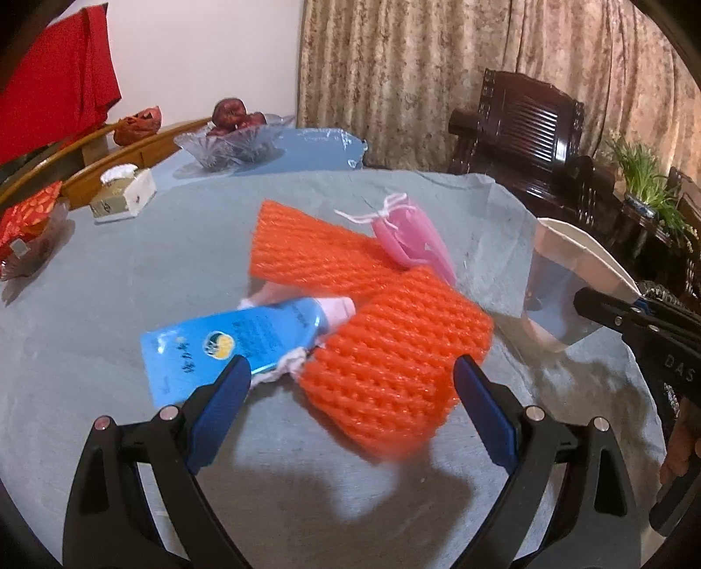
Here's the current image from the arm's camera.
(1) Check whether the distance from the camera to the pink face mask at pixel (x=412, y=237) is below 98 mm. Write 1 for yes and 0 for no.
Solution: 0
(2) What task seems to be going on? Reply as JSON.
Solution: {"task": "handling items on a table with grippers"}
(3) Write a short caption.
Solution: Two grippers work at a cloth-covered table with an orange mesh item, a blue tube and a cup.
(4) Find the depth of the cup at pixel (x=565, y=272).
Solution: 132 mm, roughly.
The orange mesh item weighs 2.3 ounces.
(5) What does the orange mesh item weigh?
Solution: 2.3 ounces
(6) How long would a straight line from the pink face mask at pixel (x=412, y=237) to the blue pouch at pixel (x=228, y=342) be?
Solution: Approximately 144 mm.
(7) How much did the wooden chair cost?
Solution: Can't tell from the photo.
